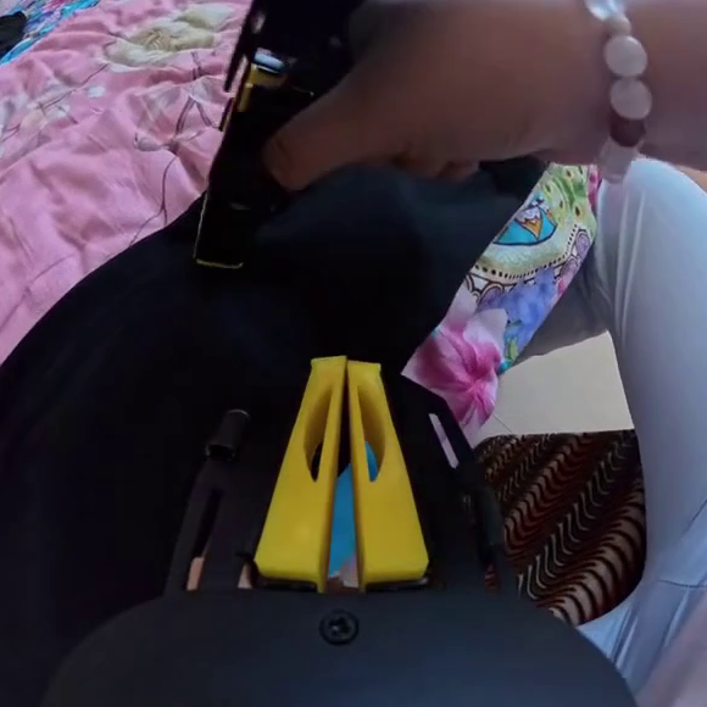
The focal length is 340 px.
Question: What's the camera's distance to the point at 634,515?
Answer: 25.1 cm

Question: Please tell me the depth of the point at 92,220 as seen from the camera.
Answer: 20.4 cm

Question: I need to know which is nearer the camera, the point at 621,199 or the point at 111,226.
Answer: The point at 111,226

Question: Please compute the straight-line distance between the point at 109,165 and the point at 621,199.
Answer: 51.6 cm

